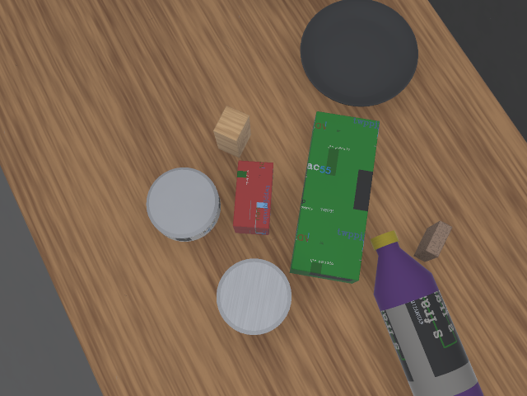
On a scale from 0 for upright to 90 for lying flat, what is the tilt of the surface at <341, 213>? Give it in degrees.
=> 90 degrees
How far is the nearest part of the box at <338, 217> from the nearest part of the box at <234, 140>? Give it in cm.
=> 8 cm
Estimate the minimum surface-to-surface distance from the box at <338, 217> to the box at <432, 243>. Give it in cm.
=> 7 cm
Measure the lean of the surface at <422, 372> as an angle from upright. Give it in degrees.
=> 48 degrees
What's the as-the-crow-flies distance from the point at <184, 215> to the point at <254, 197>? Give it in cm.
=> 8 cm
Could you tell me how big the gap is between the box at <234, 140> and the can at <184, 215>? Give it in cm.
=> 4 cm
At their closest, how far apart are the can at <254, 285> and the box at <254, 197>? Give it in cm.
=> 4 cm
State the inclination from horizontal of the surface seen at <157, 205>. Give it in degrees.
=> 0 degrees
